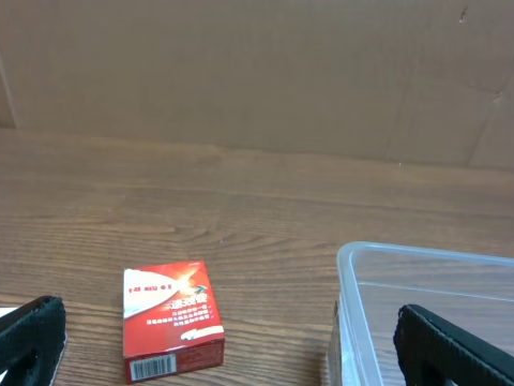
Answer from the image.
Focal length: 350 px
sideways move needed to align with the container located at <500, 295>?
0.192 m right.
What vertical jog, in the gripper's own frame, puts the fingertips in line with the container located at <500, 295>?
0.099 m down.
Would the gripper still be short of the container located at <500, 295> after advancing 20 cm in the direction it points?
No.
